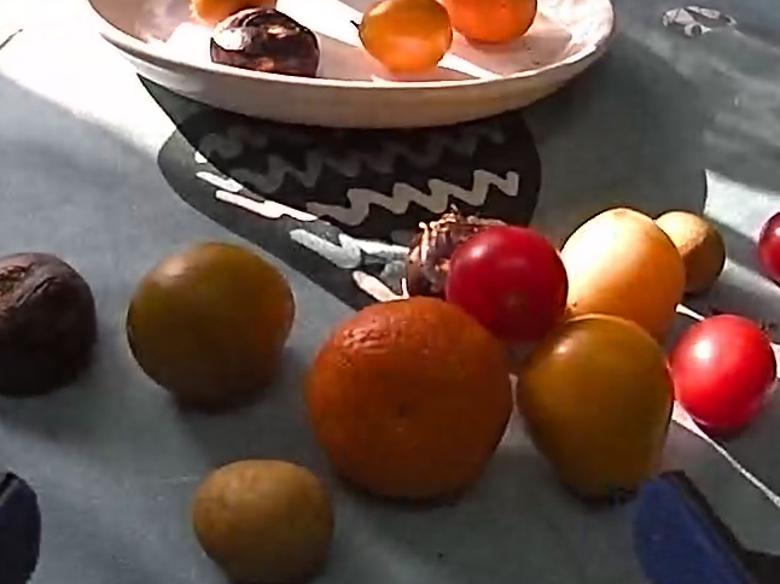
[request] If this photo were mirrored left-to-right, would the dark wrinkled fruit @ (22,323) appear on the left or right of the small brownish-yellow fruit @ (263,520)?
[reply] right
[request] Picture this frame reflected across its vertical center line. On which side of the small brownish-yellow fruit @ (263,520), right or left, does the dark wrinkled fruit @ (22,323) land?
[reply] right
[request] Pulling a blind down over this picture from the top, which disappears first: the dark wrinkled fruit @ (22,323) or the small brownish-yellow fruit @ (263,520)?
[reply] the dark wrinkled fruit
